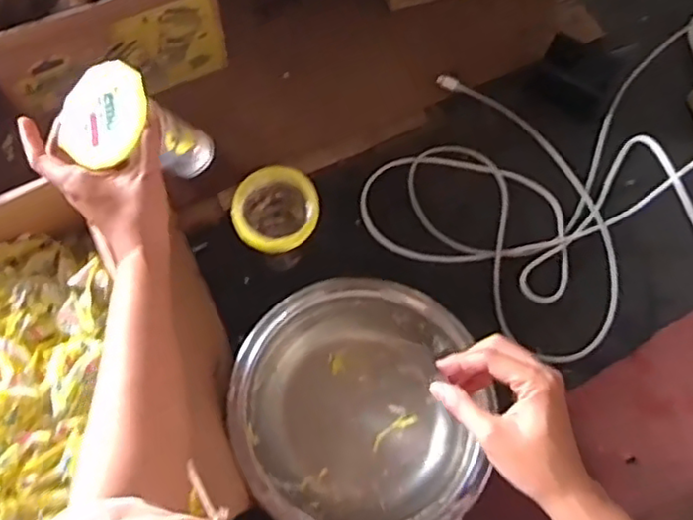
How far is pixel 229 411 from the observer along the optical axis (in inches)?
21.75

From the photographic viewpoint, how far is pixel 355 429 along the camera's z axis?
0.603m

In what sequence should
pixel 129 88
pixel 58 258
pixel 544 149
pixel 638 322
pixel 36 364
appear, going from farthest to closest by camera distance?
pixel 544 149 → pixel 638 322 → pixel 58 258 → pixel 36 364 → pixel 129 88

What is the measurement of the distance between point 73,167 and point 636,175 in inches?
23.74

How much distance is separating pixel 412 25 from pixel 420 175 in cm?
21.5

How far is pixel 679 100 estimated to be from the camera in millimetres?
795

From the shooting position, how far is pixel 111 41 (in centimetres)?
62.5

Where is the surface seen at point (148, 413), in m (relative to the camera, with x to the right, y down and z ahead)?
(-0.123, 0.094, 0.386)

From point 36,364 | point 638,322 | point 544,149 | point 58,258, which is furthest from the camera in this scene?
point 544,149

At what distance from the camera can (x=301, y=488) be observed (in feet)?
1.852

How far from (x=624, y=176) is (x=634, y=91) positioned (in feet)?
0.365

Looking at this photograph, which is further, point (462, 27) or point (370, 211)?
point (462, 27)

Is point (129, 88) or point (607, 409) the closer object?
point (129, 88)

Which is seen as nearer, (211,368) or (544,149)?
(211,368)

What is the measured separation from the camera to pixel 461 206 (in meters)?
0.705

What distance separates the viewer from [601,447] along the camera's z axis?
24.78 inches

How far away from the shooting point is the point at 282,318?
599mm

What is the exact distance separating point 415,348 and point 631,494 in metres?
0.227

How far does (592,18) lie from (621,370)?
43.6 centimetres

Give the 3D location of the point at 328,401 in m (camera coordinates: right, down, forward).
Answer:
(-0.019, 0.132, 0.603)

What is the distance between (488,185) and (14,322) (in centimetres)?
50.1

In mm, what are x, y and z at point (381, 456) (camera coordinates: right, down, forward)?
(29, 180, 602)

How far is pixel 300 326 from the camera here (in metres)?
0.606
